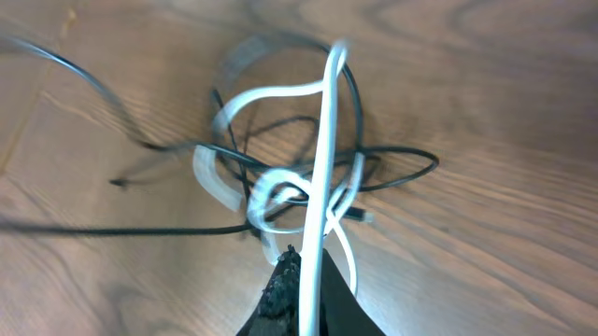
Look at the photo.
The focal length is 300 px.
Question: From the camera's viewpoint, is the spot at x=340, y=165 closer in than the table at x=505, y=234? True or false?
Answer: false

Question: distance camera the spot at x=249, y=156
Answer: It's 38.2 centimeters away.

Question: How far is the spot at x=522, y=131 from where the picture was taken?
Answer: That's 26.0 centimeters.

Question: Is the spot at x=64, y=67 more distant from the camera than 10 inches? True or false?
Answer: true

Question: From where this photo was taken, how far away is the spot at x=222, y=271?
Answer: Maybe 36.2 centimeters.

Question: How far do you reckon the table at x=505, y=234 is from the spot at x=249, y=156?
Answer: Close to 27.6 centimeters.

